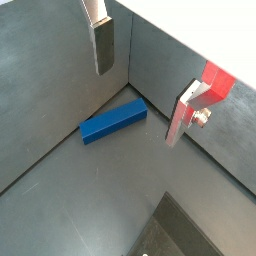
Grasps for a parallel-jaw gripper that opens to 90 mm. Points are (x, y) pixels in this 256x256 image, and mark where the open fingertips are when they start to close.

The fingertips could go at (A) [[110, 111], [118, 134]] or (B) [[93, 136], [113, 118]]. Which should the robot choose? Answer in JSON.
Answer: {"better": "A", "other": "too_narrow"}

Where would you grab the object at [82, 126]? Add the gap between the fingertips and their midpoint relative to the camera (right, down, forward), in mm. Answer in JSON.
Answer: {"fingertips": [[111, 108], [119, 137]], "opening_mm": 65, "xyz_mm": [-22, -11, 353]}

